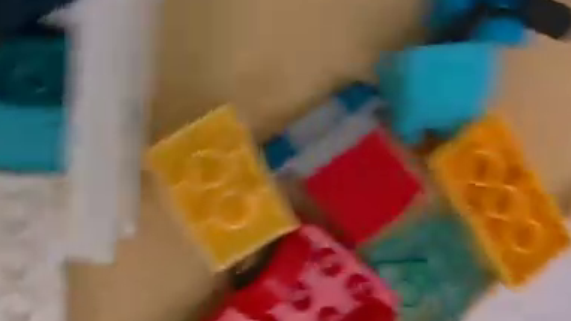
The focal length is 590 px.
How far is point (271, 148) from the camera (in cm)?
21.0
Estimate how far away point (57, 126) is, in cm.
18.0
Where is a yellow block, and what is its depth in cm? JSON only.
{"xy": [221, 185], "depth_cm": 19.7}
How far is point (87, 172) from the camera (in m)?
0.172
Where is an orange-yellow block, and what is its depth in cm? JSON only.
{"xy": [502, 199], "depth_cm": 22.0}
